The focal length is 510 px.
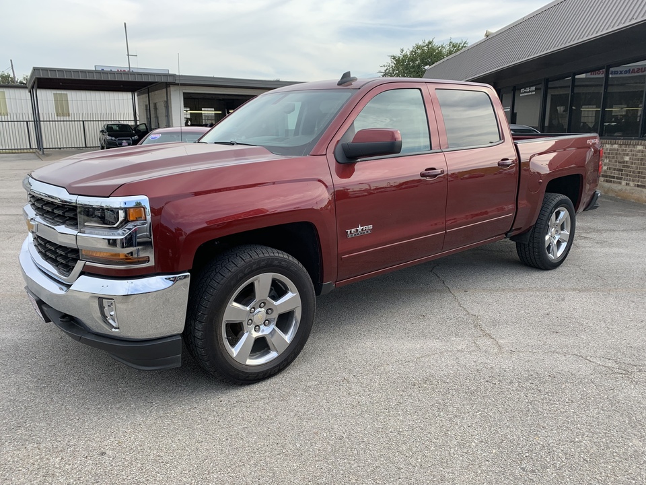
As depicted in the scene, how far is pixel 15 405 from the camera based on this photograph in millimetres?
2887

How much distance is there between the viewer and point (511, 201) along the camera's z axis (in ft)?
15.6

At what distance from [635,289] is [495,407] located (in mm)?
2910

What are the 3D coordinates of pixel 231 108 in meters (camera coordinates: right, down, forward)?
(-6.36, -9.30, 35.06)

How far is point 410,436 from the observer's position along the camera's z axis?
262cm

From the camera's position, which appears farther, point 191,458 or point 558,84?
point 558,84

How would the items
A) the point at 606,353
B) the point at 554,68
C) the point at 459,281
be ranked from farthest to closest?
the point at 554,68 → the point at 459,281 → the point at 606,353

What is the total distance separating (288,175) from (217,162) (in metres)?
0.45

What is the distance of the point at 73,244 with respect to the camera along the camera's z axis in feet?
8.83

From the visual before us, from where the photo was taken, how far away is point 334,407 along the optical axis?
2.88 meters

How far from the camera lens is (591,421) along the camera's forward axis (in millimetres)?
2738

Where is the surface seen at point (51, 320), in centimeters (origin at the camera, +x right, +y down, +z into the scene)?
(-160, 46, 299)

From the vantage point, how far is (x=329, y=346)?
368 cm

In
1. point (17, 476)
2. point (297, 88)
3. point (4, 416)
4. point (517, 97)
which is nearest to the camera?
point (17, 476)

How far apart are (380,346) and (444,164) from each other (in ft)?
5.07

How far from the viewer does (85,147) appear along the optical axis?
3481 cm

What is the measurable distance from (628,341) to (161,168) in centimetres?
347

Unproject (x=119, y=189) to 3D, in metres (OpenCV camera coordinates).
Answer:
(-1.04, -0.27, 2.59)

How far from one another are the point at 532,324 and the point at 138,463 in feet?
10.1

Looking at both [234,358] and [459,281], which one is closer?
[234,358]

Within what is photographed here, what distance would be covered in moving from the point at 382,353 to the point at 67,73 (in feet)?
83.4

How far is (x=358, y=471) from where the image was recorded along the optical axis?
2.36 metres

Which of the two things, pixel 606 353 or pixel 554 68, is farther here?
pixel 554 68
